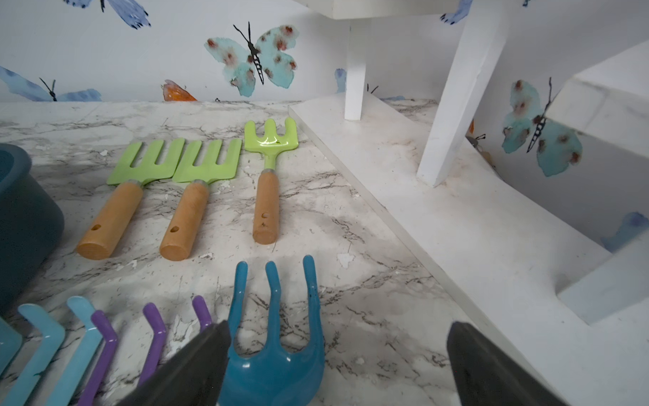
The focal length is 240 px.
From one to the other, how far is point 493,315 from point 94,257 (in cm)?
32.2

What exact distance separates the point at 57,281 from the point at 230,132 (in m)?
0.239

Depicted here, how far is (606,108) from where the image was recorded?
8.6 cm

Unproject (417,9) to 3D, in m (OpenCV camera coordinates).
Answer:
(0.092, -0.179, 0.234)

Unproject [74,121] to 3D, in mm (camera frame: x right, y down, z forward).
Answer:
(-370, -112, 366)

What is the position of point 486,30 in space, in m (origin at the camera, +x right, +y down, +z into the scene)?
(0.116, -0.115, 0.168)

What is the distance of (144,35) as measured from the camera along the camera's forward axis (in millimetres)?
382

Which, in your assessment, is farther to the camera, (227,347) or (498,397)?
(227,347)

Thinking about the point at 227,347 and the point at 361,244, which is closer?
the point at 227,347

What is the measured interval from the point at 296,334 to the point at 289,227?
0.097 m

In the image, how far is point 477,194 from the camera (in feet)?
0.869

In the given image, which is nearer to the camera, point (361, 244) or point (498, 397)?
point (498, 397)

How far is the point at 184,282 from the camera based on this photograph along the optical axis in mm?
206

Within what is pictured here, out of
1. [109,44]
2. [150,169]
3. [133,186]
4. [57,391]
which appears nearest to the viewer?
[57,391]

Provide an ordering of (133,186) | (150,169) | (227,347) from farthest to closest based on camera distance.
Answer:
1. (150,169)
2. (133,186)
3. (227,347)

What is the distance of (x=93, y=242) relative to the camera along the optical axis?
0.197 metres

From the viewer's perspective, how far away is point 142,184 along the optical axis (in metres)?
0.268

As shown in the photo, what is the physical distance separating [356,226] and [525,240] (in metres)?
0.162

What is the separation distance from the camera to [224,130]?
14.49 inches

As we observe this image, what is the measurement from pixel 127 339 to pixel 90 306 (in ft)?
0.105

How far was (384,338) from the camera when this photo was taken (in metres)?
0.178

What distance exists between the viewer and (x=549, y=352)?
0.161m
